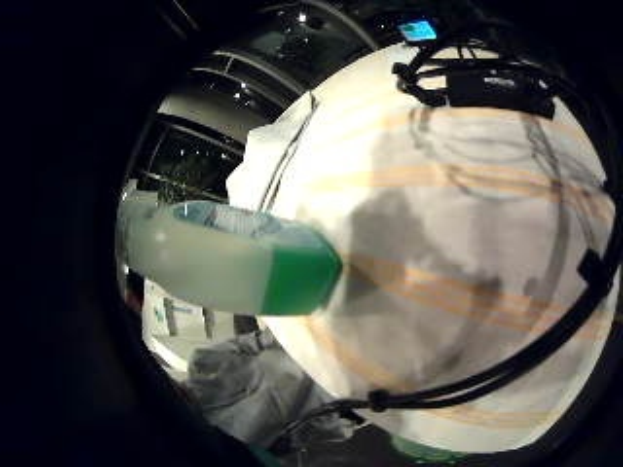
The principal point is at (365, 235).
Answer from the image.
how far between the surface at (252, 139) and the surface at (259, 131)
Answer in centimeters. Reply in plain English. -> The vector from the surface at (252, 139) to the surface at (259, 131) has a length of 2.7 cm.
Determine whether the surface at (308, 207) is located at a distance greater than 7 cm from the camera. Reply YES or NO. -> YES
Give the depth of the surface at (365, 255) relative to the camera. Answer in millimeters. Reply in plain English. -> The surface at (365, 255) is at a depth of 108 mm.
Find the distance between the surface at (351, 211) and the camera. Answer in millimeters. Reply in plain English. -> Seen from the camera, the surface at (351, 211) lies at a depth of 123 mm.
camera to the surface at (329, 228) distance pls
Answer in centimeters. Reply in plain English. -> The distance from the camera to the surface at (329, 228) is 13.6 cm.
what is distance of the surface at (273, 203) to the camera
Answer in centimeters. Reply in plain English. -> Along the camera's viewing axis, the surface at (273, 203) is 24.1 cm out.
